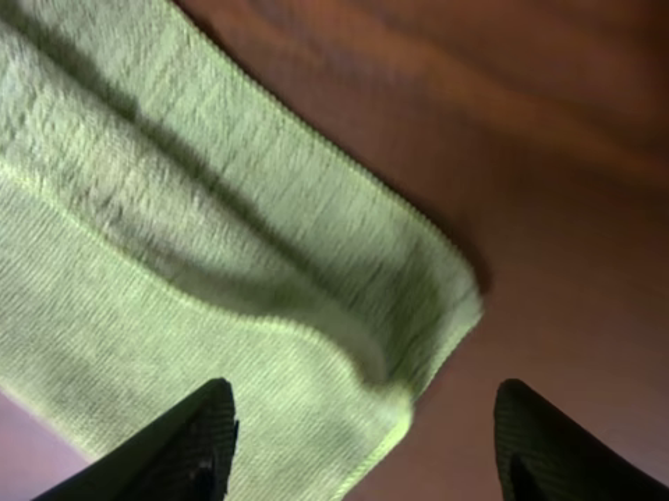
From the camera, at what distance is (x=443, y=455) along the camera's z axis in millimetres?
179

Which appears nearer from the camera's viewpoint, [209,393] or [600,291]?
[209,393]

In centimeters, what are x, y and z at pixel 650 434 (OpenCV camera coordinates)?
(12.5, 7.3, 17.1)

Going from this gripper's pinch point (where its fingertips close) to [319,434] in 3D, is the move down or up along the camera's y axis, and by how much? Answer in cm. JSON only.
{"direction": "down", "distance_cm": 3.8}

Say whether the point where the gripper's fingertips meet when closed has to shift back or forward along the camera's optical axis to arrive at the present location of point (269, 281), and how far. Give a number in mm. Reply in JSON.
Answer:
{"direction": "forward", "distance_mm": 73}

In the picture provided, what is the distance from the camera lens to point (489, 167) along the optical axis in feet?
0.528

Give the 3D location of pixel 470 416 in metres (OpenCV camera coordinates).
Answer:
(0.054, 0.066, 0.176)

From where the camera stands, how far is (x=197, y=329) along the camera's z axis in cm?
16.9

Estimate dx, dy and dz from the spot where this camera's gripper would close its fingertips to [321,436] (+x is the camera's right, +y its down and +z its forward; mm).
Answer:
(-10, 39, 84)

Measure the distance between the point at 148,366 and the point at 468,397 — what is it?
123 mm

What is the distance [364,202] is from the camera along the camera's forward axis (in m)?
0.166

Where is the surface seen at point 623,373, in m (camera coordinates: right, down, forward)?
(0.112, 0.048, 0.168)

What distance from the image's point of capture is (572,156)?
15.8 centimetres

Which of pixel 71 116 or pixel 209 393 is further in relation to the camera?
pixel 71 116

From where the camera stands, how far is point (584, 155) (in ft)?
0.516

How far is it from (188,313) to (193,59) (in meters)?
0.091

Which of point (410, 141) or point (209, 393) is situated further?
point (410, 141)

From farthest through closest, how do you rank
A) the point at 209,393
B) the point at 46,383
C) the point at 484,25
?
the point at 46,383 → the point at 484,25 → the point at 209,393

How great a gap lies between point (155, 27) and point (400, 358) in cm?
14.9

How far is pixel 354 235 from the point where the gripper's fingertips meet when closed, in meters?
0.084

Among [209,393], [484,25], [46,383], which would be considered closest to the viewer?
[209,393]

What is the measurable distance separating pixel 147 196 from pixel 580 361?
6.70 inches

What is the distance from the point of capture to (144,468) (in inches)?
2.37

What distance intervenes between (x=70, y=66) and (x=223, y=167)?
0.211ft

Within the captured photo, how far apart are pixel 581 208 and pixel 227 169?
0.130 m

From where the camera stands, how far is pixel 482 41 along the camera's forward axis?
155mm

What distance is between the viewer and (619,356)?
0.167 meters
